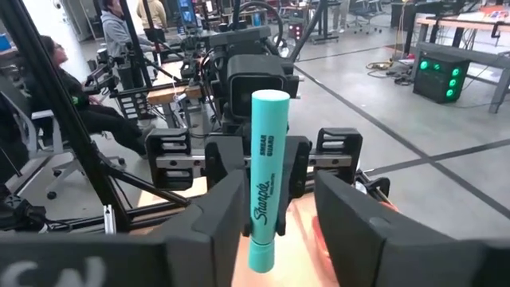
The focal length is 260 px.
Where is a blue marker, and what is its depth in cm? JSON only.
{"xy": [269, 100], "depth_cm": 11.8}
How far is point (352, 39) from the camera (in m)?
5.874
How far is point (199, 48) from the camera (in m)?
1.735
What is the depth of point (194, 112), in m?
3.232
